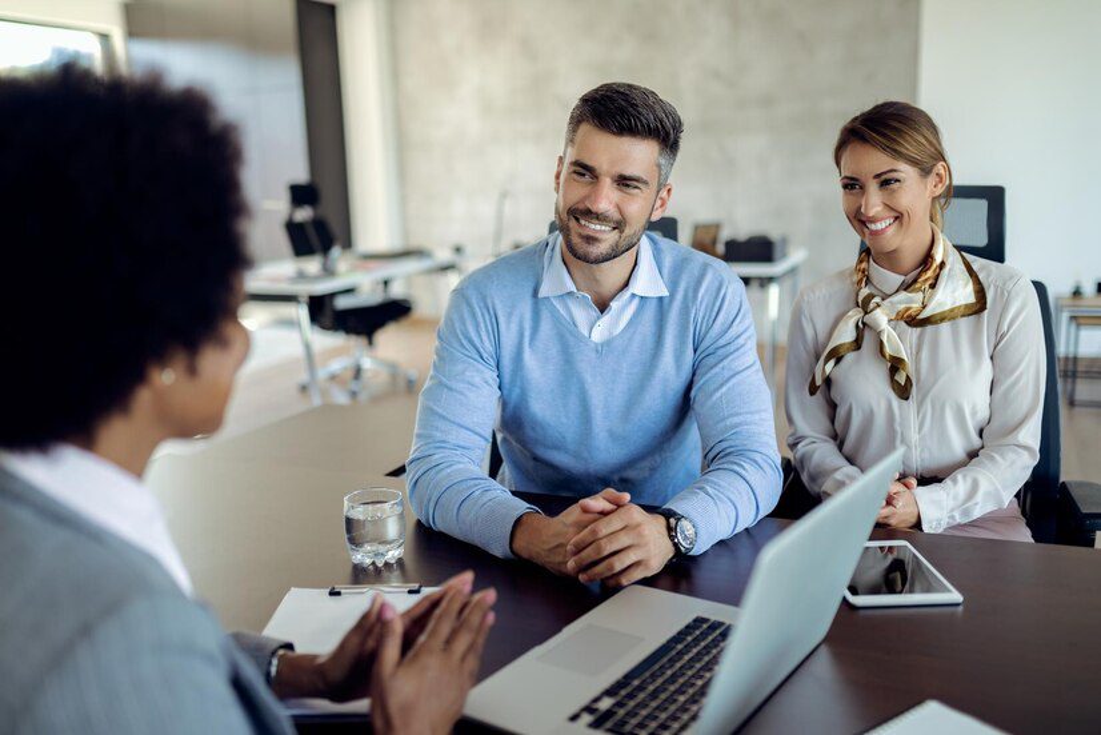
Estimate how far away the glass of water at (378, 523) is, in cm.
127.1
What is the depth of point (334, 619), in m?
1.112
